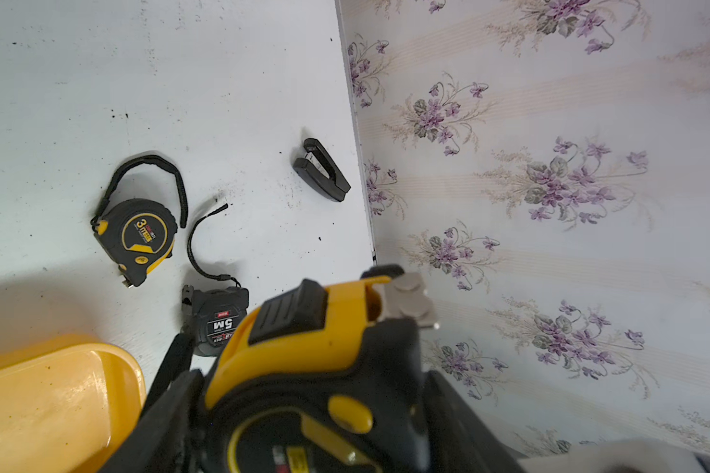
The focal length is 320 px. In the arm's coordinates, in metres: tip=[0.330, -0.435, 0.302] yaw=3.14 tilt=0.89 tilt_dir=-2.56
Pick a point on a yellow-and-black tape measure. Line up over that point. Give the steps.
Yellow-and-black tape measure: pixel (308, 348)
Where the gripper would land: (316, 386)
Error right in the picture ≈ -0.015 m
Error up in the picture ≈ 0.020 m
Picture right, in the arm's axes = (cos(yaw), sin(yaw)) = (cos(3.14), sin(3.14)) = (-1.000, 0.002)
Picture up, in the arm's axes = (-sin(yaw), cos(yaw)) = (-0.002, -1.000)
Move = error right · picture right + error up · picture up = -0.015 · (-1.000, 0.002) + 0.020 · (-0.002, -1.000) = (0.015, -0.020) m
Goal = tip + move = (0.330, -0.435) + (0.015, -0.020) = (0.345, -0.455) m
Distance to move = √(0.015² + (-0.020)²) = 0.025 m
Lined up before moving (within 0.02 m)? 0.025 ≥ 0.02, so no
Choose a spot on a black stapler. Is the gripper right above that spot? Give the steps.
Black stapler: pixel (322, 170)
Where the gripper would land: (316, 386)
Error right in the picture ≈ 0.293 m
Error up in the picture ≈ 0.088 m
Picture right, in the arm's axes = (cos(yaw), sin(yaw)) = (cos(3.14), sin(3.14)) = (-1.000, 0.002)
Picture up, in the arm's axes = (-sin(yaw), cos(yaw)) = (-0.002, -1.000)
Move = error right · picture right + error up · picture up = 0.293 · (-1.000, 0.002) + 0.088 · (-0.002, -1.000) = (-0.293, -0.087) m
Goal = tip + move = (0.330, -0.435) + (-0.293, -0.087) = (0.037, -0.522) m
Distance to move = √((-0.293)² + (-0.087)²) = 0.306 m
Lined up (within 0.02 m)? 0.306 ≥ 0.02, so no
